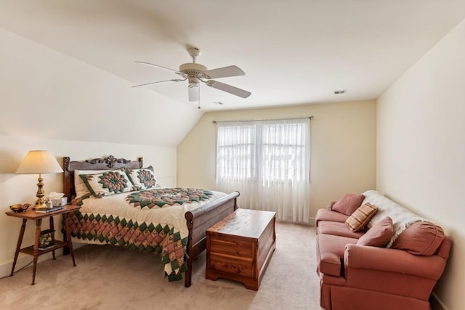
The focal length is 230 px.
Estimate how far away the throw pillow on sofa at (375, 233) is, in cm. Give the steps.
Edges: (358, 245), (389, 217)
Physical size ~ 38.9 cm
Size in the image = sqrt((389 - 358)**2 + (245 - 217)**2) = 42 px
Distance from the camera = focal length * physical size / size in the image = 230 * 38.9 / 42 = 213.0 cm
